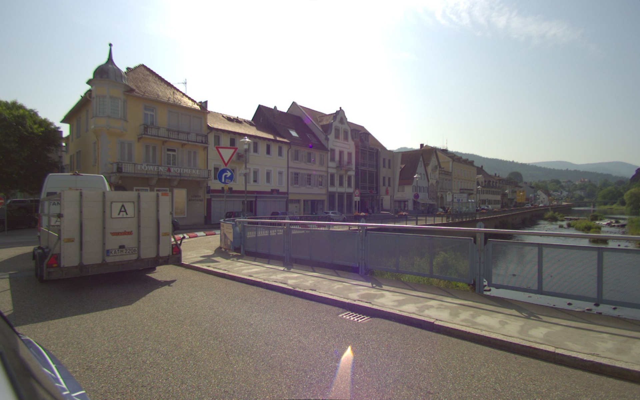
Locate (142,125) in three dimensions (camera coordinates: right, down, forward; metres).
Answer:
(-14.15, -5.82, 27.27)

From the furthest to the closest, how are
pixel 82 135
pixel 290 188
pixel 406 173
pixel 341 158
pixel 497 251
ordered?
pixel 406 173 > pixel 341 158 > pixel 290 188 > pixel 82 135 > pixel 497 251

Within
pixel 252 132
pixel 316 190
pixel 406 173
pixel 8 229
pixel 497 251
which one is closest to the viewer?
pixel 497 251

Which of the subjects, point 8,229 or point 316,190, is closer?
point 8,229

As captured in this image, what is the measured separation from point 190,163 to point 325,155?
2019 centimetres

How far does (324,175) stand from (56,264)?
4102 centimetres

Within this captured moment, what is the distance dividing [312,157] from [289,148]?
4.39 m

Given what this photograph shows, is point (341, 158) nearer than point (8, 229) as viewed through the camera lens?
No

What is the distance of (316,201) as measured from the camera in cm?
4457

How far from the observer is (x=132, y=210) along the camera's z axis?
20.9 feet

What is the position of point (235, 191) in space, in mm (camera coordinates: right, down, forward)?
(-8234, -768, 34323)

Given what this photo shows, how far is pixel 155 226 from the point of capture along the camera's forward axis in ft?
21.6

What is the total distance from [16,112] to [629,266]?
3646cm

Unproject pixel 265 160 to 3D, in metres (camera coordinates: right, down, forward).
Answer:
(-5.64, -4.22, 37.51)

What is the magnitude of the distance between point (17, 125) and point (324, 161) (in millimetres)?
31705

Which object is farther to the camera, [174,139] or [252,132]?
[252,132]

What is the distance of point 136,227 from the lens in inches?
250

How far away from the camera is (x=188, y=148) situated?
30.4 metres

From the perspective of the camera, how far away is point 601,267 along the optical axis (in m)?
4.27

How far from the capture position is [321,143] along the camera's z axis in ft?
153

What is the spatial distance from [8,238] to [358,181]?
1653 inches

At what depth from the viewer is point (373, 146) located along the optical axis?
2330 inches

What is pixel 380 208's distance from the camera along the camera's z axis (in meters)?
58.2
